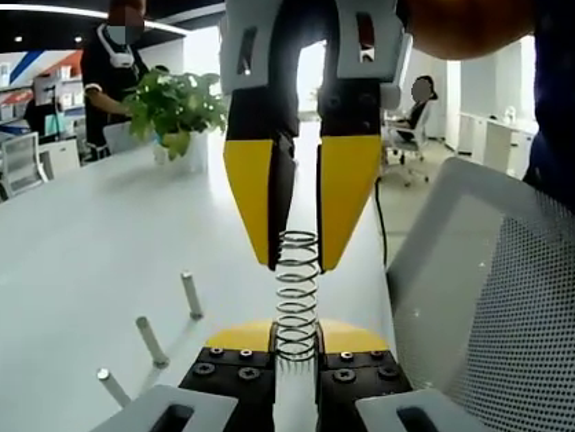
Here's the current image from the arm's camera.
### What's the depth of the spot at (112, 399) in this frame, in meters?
0.19 meters.

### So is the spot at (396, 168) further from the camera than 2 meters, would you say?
Yes.

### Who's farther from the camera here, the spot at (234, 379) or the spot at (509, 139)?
The spot at (509, 139).

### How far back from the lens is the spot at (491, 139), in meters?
3.07 meters.

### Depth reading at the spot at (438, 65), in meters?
4.00 meters.

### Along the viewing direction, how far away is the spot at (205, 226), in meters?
0.51 meters.

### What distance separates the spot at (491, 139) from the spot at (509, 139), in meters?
0.28 meters.

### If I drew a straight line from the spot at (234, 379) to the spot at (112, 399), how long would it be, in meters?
0.22 meters.

